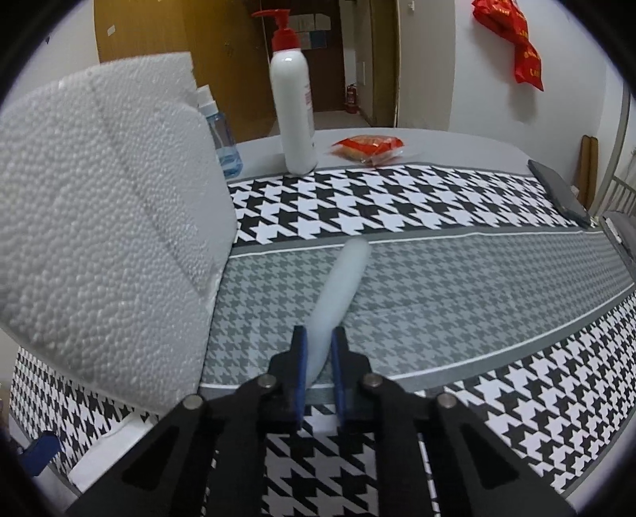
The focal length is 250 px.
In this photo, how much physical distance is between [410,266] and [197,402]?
15.5cm

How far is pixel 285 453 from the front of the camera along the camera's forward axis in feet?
0.320

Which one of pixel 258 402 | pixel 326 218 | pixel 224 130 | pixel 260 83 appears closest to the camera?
pixel 258 402

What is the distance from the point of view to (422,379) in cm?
11.6

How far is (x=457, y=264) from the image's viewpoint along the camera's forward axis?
16.4 centimetres

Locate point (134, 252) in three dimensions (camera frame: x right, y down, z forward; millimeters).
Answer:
(-75, -8, 78)

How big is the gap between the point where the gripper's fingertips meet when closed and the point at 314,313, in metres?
0.014

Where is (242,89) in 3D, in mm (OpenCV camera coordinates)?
(-637, -1519, 1555)

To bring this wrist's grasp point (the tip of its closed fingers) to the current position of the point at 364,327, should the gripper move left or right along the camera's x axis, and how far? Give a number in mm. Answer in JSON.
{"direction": "right", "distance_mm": 26}

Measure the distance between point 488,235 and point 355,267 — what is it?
0.461 ft

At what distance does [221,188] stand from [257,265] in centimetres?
6.6

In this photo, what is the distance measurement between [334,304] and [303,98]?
204 mm

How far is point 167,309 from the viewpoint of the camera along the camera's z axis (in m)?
0.100

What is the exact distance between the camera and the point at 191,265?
0.126 metres

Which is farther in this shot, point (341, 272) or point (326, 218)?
point (326, 218)

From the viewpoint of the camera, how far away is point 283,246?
19.1cm

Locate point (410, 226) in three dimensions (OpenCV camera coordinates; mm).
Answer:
(78, -38, 194)

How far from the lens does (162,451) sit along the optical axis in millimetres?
45

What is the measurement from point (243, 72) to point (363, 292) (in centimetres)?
233.0

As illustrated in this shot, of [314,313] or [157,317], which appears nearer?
[157,317]

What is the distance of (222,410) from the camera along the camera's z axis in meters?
0.065

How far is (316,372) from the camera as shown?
0.390 feet

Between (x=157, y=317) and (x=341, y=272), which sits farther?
(x=341, y=272)

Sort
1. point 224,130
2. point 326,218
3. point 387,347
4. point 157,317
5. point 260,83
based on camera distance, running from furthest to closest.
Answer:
point 260,83 > point 224,130 > point 326,218 > point 387,347 > point 157,317

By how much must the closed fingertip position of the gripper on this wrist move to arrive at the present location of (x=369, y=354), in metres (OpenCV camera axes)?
(0.027, 0.010, 0.000)

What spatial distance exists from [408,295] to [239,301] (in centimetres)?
11.4

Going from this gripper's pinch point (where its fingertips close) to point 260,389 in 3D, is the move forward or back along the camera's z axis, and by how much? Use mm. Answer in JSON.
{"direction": "back", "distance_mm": 55}
